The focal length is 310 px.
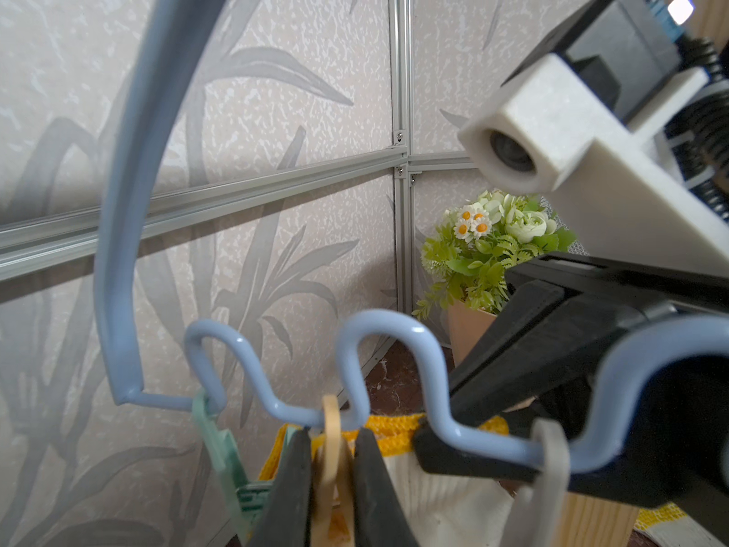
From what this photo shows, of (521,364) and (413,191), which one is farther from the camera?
(413,191)

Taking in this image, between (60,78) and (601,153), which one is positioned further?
(60,78)

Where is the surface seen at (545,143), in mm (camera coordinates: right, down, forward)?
(50, -34, 91)

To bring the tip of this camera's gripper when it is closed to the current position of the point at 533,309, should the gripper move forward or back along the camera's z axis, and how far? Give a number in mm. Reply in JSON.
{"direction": "forward", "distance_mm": 30}

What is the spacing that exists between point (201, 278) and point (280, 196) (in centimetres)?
12.9

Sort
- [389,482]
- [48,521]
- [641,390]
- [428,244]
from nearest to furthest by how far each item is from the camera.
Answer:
1. [389,482]
2. [641,390]
3. [48,521]
4. [428,244]

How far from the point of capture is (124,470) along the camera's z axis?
0.952ft

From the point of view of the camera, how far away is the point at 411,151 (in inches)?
25.78

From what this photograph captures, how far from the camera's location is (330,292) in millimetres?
551

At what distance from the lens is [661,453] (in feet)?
0.349

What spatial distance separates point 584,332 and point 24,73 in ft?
1.188

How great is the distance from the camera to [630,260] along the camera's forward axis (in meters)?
0.126

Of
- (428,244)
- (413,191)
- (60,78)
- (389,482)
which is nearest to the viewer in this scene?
(389,482)

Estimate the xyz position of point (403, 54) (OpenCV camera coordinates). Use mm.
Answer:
(71, -387, 587)

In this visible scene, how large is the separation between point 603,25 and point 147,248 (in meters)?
0.343

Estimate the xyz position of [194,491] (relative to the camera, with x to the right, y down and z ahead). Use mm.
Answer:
(-212, 254, 361)

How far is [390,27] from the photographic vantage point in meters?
0.573

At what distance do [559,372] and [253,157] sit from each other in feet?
1.232

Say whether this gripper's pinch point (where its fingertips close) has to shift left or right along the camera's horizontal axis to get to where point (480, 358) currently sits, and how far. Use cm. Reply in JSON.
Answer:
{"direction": "right", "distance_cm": 5.3}

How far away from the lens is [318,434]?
93 mm

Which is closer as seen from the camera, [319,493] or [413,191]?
[319,493]

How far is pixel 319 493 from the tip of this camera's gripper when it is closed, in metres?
0.019

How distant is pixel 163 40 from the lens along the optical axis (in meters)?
0.056

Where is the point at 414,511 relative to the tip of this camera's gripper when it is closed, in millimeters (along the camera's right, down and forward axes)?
(28, 34, 24)

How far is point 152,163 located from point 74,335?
10.86 inches

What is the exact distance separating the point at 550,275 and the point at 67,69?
0.354 metres

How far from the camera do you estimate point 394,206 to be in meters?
0.694
